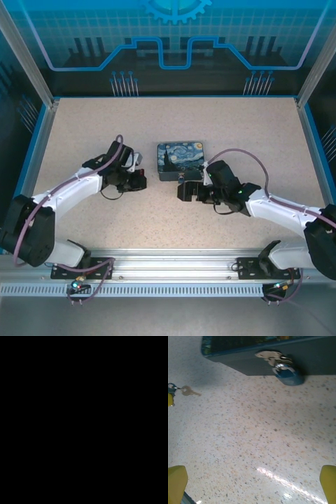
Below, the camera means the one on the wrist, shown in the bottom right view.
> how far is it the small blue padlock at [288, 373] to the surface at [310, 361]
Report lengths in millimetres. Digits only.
27
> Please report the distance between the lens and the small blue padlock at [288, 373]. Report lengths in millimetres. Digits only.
138
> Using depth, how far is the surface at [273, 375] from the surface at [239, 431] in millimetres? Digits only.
95
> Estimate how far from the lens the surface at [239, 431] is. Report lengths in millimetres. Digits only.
211
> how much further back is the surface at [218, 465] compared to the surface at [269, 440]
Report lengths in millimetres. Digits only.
56
